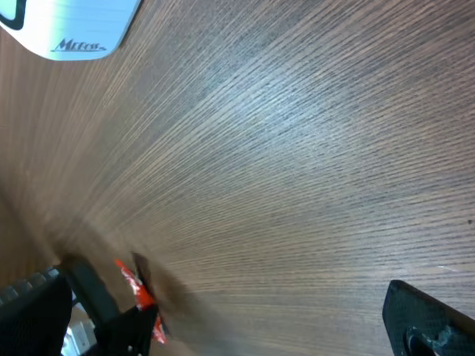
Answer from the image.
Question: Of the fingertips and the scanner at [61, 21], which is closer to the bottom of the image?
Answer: the fingertips

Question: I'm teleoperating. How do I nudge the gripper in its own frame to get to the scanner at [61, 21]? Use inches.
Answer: left 4.0 inches, up 3.0 inches, forward 5.7 inches

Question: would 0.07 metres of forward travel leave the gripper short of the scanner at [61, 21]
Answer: yes

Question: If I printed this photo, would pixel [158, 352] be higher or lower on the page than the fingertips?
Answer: lower

